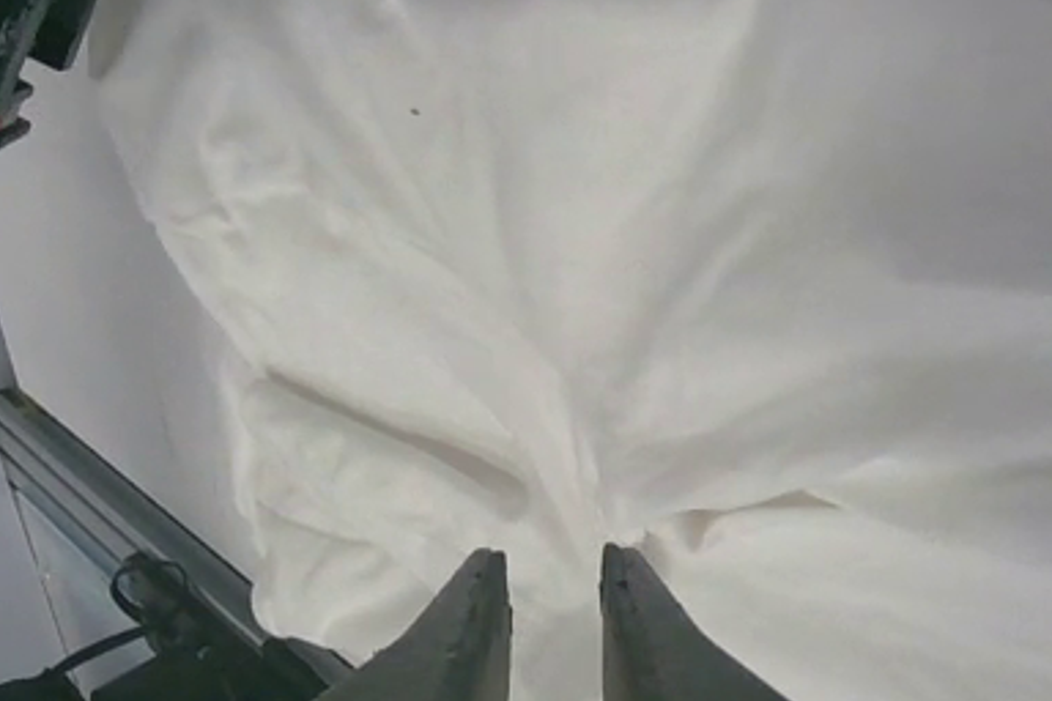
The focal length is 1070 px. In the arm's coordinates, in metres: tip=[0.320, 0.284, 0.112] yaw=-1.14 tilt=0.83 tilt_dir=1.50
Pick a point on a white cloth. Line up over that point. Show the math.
White cloth: at (979, 324)
Spot straight below the gripper: (884, 365)
Gap right in the picture ≈ 0.016 m
Gap up in the picture ≈ 0.014 m
Picture right, in the arm's axes = (cos(yaw), sin(yaw)) = (cos(-1.14), sin(-1.14)) = (0.418, -0.909)
Picture up, in the arm's axes = (-sin(yaw), cos(yaw)) = (0.909, 0.418)
Move = gap right × picture right + gap up × picture up = 0.016 × (0.418, -0.909) + 0.014 × (0.909, 0.418) = (0.019, -0.009) m
Target = tip + move = (0.320, 0.284) + (0.019, -0.009) = (0.339, 0.275) m
Length of the move = √(0.019² + (-0.009)²) = 0.021 m
Lined up before the move (within 0.02 m)? 0.021 ≥ 0.02, so no
